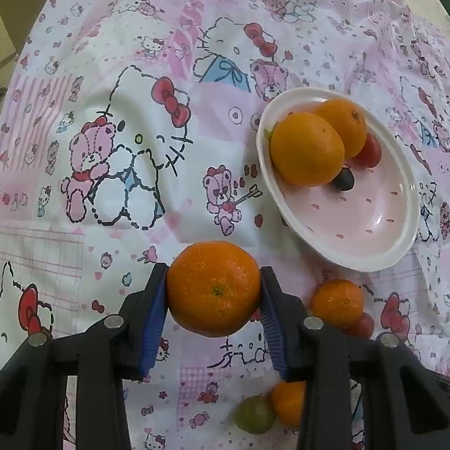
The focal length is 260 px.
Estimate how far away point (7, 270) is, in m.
0.167
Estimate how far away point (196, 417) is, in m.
0.149
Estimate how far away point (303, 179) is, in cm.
20.3
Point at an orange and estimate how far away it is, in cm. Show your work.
Position in the image: (211, 279)
Edges: (167, 288), (259, 288)
Size in pixels = 259 − 167 = 92 px
Actual size ≈ 3.7 cm
Distance from the camera = focal length × actual size / size in pixels = 260 × 3.7 / 92 = 10.5 cm
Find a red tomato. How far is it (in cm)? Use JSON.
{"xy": [368, 156], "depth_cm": 24.3}
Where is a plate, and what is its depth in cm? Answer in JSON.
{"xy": [364, 227], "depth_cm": 23.1}
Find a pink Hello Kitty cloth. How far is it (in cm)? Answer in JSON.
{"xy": [157, 54], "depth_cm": 21.1}
